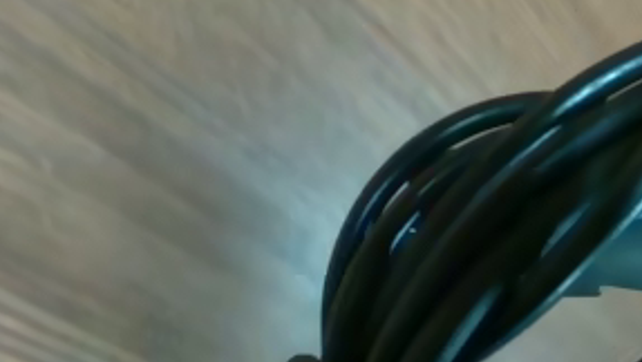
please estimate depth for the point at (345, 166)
Roughly 23.4 cm
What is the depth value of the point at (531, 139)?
Roughly 7.9 cm
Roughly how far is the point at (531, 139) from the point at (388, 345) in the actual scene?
Roughly 2.8 cm
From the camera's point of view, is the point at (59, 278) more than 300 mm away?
No
